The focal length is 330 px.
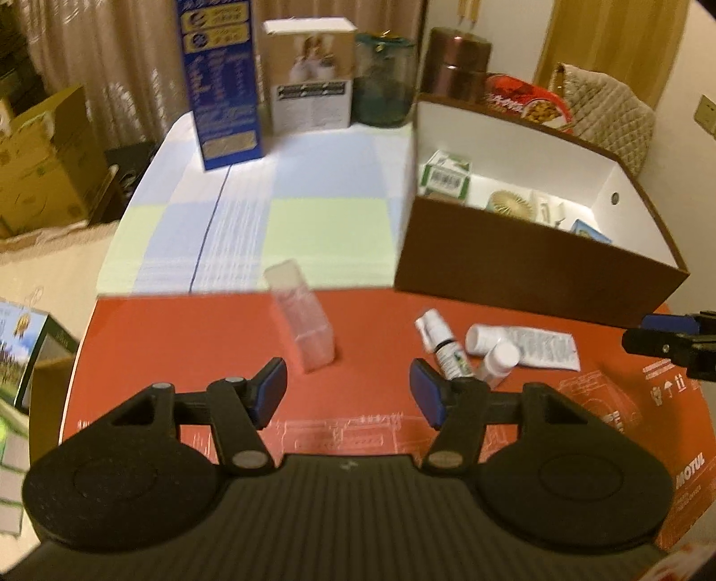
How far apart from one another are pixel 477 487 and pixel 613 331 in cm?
40.4

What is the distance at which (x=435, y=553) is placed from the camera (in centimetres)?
3.7

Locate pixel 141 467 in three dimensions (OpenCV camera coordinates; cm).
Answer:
(-4.2, 3.7, 5.0)

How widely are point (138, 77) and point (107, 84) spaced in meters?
0.170

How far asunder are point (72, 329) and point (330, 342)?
2.084ft

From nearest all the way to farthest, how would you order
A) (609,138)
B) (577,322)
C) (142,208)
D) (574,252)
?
(574,252) → (577,322) → (142,208) → (609,138)

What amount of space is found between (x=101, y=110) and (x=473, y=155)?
1656mm

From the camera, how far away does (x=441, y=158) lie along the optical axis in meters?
0.414

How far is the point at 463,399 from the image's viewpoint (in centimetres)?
8.6

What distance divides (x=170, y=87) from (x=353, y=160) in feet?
4.108

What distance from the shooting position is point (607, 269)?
25.1 cm

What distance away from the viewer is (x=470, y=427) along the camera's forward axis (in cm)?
7.2

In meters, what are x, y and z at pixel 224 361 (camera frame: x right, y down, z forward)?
(-0.112, 0.070, 0.280)

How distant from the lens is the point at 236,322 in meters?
0.305

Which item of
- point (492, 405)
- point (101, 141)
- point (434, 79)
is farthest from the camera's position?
point (101, 141)

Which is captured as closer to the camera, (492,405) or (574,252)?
(492,405)

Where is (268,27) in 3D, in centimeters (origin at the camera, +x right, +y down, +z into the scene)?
(-11.8, -37.5, 37.2)

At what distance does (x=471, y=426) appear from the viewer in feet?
0.235

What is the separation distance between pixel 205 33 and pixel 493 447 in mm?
523

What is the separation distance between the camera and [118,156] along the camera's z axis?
4.039ft

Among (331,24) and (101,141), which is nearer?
(331,24)

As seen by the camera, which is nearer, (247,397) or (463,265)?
(247,397)

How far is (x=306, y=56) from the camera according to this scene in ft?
1.333
